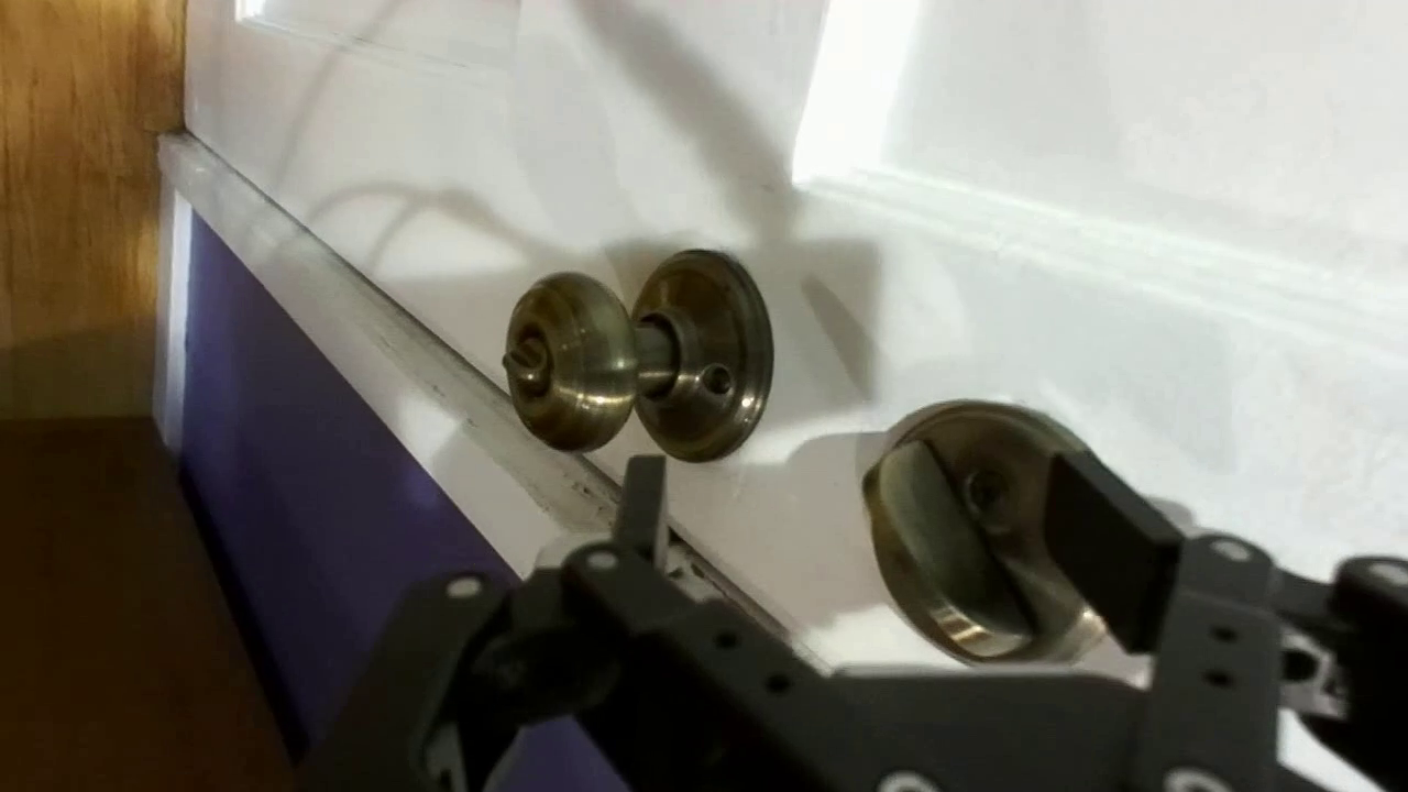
If the top lock is going to bump into the round knob by moving sideways, it has to move which way in the picture, left or right?
1. left 2. right
1
Sweeping your gaze from the left side of the picture, which of the round knob or the top lock would you notice earlier?
1. the round knob 2. the top lock
1
